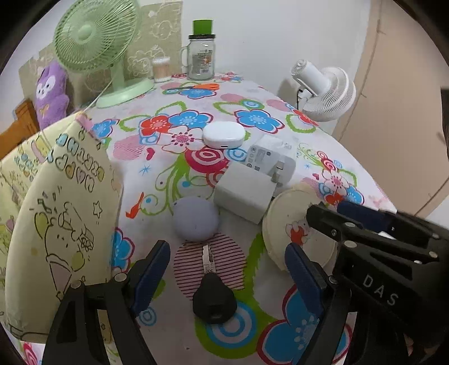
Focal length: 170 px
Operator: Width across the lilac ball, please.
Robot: Around 3.9 cm.
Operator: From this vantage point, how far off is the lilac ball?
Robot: Around 13.9 cm.
